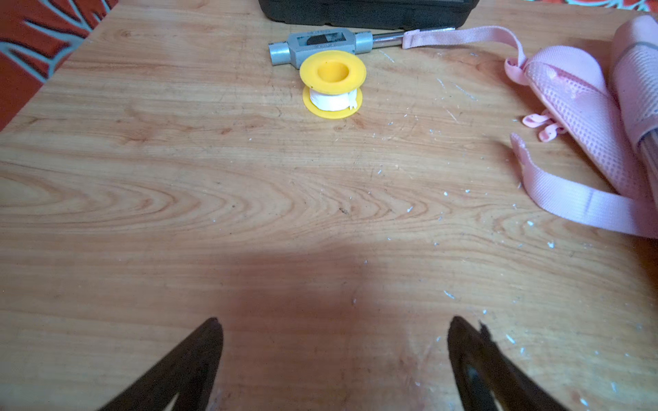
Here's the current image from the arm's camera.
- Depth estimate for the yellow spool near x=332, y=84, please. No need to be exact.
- Looks like 20 centimeters.
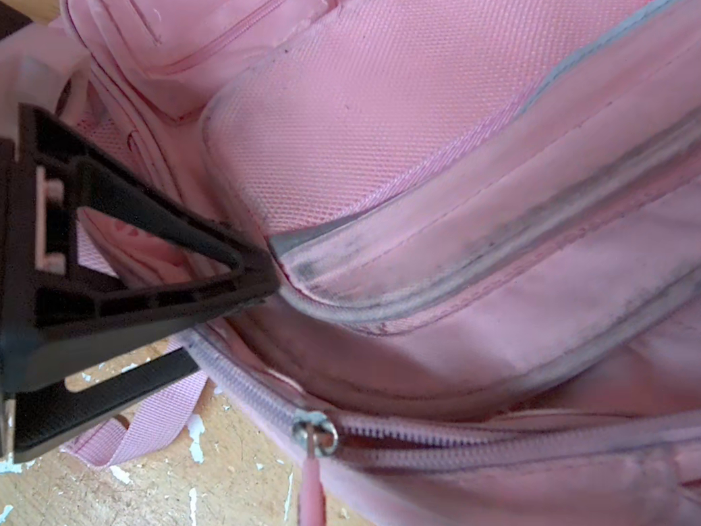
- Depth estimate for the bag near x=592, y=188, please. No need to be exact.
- Looks like 15 centimeters.
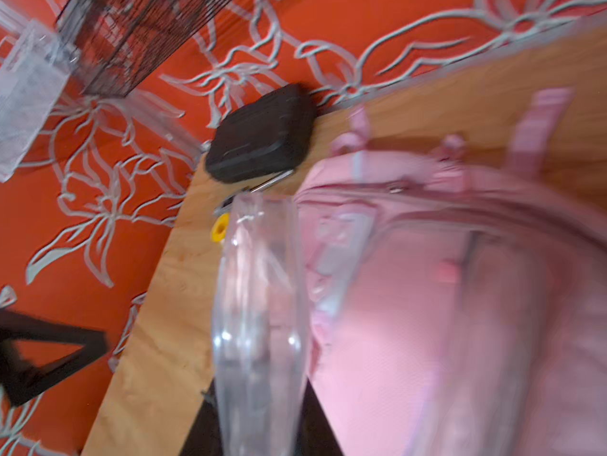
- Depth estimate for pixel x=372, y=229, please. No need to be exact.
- Looks like 33 centimeters.
